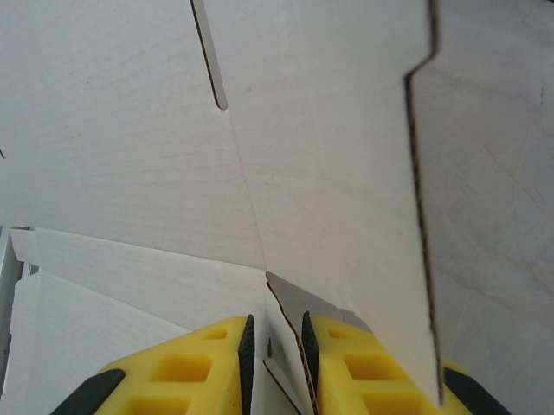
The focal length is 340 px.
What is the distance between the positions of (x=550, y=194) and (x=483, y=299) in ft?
0.31

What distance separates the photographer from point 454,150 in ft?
0.88

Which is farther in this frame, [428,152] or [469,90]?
[469,90]

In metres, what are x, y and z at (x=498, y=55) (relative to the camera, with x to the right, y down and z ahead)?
(0.204, -0.139, 0.305)

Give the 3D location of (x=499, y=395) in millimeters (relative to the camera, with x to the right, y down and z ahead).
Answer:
(128, 105, 190)

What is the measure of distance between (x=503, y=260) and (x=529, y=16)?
9.97 inches

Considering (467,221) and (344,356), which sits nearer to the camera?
(344,356)

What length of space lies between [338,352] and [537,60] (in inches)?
13.78

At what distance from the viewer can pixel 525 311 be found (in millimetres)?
207

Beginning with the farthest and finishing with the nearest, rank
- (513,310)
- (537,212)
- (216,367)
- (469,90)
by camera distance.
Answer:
(469,90) > (537,212) > (513,310) > (216,367)

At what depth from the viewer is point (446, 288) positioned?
0.22m

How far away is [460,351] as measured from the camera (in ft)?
0.67

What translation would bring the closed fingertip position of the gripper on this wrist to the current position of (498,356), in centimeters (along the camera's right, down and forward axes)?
(13.2, 5.2, 10.6)

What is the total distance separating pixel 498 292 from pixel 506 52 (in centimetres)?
22.6

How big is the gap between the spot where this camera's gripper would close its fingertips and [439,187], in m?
0.21

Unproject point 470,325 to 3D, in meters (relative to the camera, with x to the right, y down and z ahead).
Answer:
(0.123, 0.073, 0.209)

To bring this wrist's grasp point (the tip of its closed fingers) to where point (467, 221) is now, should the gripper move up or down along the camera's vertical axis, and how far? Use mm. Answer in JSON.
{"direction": "up", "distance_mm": 26}

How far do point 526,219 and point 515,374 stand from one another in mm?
103

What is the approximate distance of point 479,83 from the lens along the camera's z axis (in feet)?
0.97

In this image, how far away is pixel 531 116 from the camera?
270 millimetres

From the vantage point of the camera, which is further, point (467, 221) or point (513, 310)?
point (467, 221)

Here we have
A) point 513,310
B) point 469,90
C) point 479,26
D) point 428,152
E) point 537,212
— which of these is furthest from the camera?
point 479,26

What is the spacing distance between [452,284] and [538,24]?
0.886ft

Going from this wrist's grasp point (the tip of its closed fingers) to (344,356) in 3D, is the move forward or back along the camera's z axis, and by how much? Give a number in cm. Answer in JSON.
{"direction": "back", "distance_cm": 2.5}

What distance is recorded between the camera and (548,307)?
20.6 centimetres

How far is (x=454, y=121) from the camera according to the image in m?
0.28

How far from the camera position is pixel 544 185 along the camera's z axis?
241 mm
